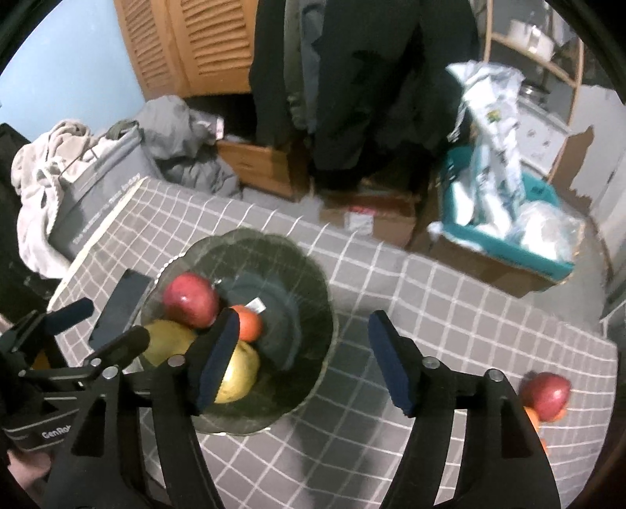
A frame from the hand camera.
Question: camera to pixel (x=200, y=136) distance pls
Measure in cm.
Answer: 69.0 cm

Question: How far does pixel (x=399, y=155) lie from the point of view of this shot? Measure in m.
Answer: 0.496 m

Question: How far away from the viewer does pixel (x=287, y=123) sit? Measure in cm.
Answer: 50.8 cm

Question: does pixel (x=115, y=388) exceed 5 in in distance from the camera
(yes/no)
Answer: No

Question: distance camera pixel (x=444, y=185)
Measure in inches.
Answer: 16.7 in

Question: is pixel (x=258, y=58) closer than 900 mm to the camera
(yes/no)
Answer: Yes

